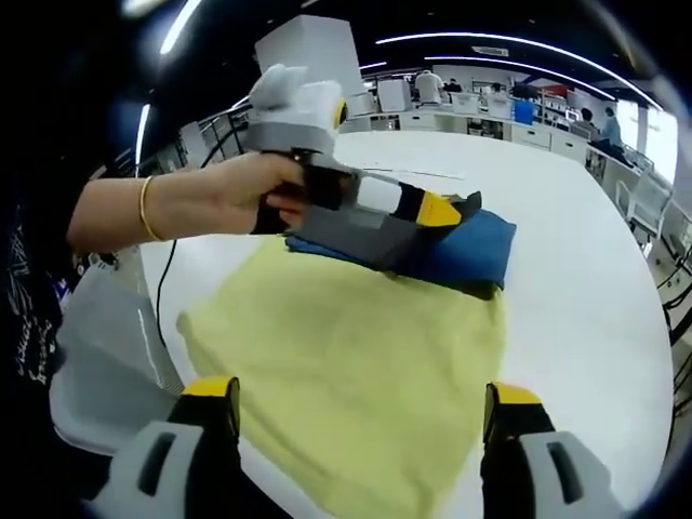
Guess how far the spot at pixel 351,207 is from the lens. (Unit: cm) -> 14.9 cm
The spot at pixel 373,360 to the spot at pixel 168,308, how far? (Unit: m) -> 0.365 m
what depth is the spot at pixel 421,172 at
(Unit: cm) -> 45.3 cm
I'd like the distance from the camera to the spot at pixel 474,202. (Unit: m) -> 0.180 m
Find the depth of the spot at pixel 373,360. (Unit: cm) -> 18.3 cm
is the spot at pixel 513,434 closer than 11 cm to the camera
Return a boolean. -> True
